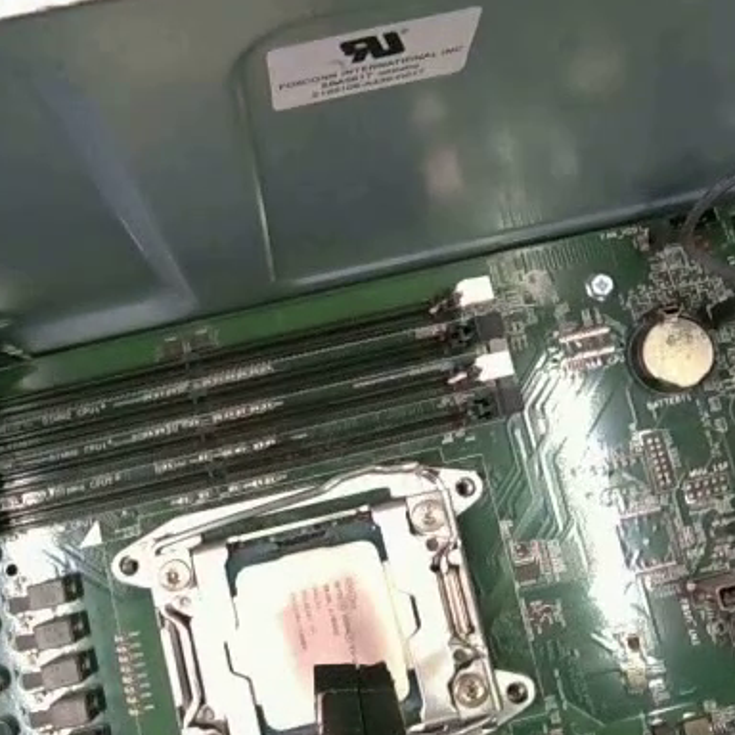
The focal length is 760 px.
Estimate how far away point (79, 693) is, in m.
0.196
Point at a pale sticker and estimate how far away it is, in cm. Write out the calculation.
Location: (345, 64)
Edges: (271, 80), (471, 37)
Size in pixels = √((471 - 271)² + (80 - 37)²) = 205 px
Actual size ≈ 3.0 cm
Depth = focal length × actual size / size in pixels = 760 × 3.0 / 205 = 11.1 cm
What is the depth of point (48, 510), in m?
0.207
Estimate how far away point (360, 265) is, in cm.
20.9
